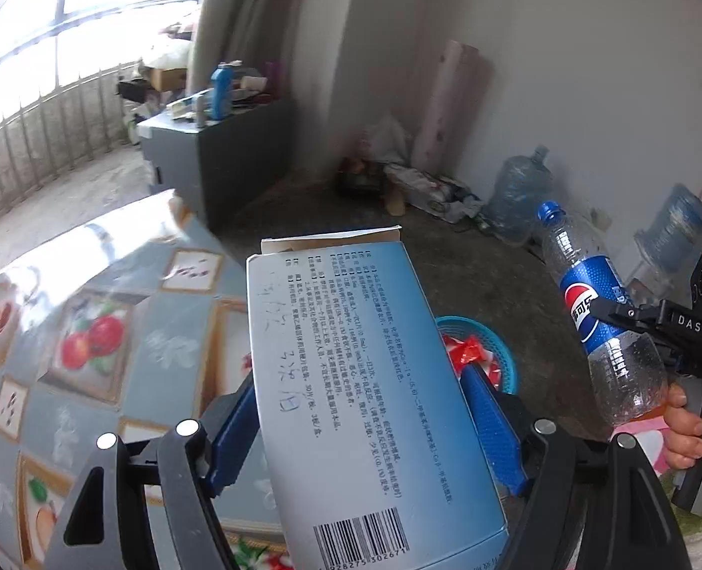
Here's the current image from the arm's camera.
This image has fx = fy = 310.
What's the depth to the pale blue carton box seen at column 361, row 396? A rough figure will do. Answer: 94 millimeters
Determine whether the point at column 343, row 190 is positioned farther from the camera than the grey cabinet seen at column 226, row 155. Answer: yep
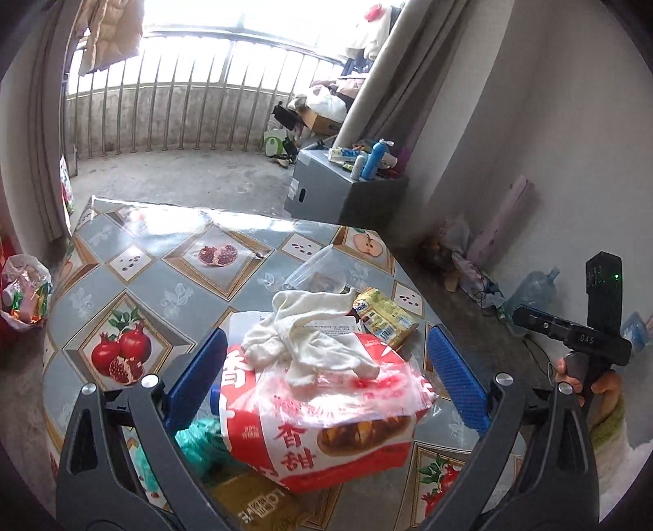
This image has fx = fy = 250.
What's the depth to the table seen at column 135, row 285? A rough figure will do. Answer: 270 millimeters
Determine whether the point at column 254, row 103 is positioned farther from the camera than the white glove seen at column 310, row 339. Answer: yep
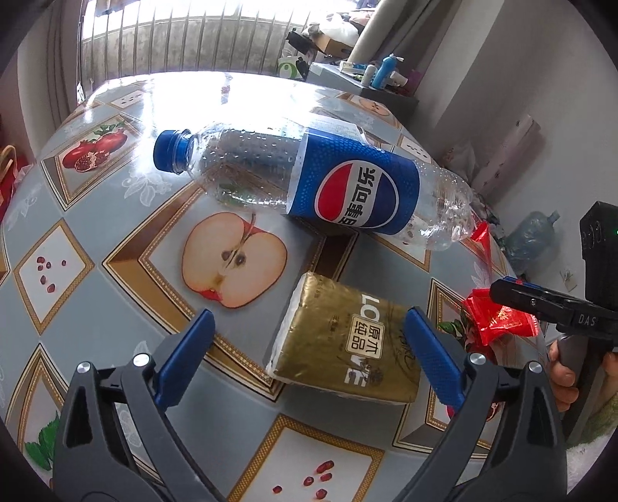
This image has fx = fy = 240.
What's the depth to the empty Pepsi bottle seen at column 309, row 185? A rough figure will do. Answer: 131 millimeters
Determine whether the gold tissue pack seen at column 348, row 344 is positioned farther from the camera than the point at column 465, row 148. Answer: nope
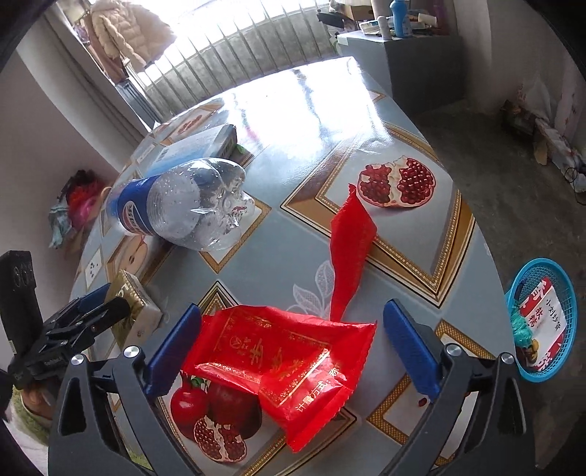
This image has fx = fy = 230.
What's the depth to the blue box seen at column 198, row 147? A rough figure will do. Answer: 229 millimeters
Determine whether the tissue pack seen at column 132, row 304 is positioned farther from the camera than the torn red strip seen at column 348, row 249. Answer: yep
